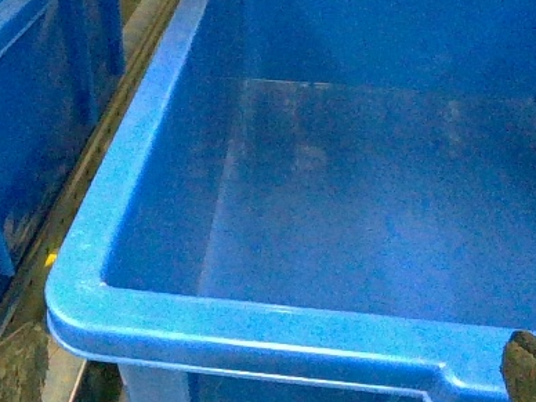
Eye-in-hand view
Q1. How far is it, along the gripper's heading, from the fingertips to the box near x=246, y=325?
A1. Roughly 0.041 meters ahead of the tips.

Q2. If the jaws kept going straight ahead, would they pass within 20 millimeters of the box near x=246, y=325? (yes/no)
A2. No

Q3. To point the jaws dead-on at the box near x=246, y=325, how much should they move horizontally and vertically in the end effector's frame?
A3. Move 0.001 meters left and 0.032 meters down.

